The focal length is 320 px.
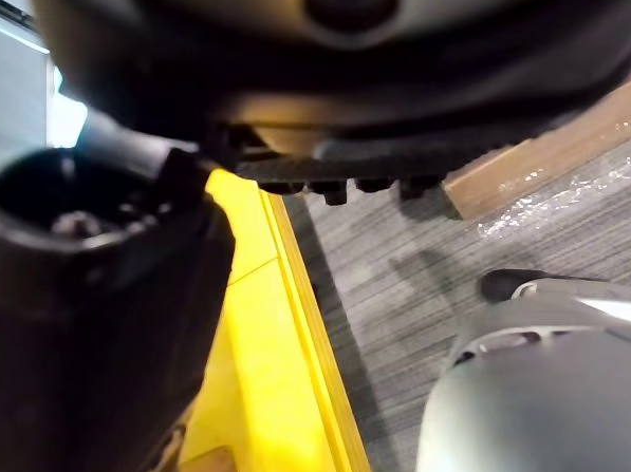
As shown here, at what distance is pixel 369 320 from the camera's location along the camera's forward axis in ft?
2.15

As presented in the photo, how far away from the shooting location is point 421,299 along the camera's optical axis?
613 mm

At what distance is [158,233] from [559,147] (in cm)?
60.2

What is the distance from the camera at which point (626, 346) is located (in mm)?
149

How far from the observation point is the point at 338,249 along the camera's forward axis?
719 millimetres

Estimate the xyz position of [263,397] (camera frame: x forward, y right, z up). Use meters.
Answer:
(0.504, -0.083, -0.261)

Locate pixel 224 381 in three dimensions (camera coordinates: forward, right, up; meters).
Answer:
(0.548, -0.158, -0.256)

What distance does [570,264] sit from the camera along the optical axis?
509 mm

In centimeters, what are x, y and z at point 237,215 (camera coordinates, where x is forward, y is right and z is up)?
(59.4, -14.4, 3.6)

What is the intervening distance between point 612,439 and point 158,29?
0.547 feet

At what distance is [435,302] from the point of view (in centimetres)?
59.8

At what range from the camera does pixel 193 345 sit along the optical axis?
5.4cm

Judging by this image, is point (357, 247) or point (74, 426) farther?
point (357, 247)

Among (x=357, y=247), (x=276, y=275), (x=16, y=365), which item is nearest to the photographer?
(x=16, y=365)

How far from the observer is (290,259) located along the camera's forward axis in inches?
21.61

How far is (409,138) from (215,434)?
2.026ft

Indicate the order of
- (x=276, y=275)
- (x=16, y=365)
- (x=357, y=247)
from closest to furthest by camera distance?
1. (x=16, y=365)
2. (x=276, y=275)
3. (x=357, y=247)

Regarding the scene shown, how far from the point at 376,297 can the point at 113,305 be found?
648mm

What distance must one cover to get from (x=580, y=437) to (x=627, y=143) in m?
0.60

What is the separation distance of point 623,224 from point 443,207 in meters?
0.27

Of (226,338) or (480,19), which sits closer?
(480,19)

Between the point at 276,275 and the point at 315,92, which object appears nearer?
the point at 315,92

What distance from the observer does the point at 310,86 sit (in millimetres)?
43
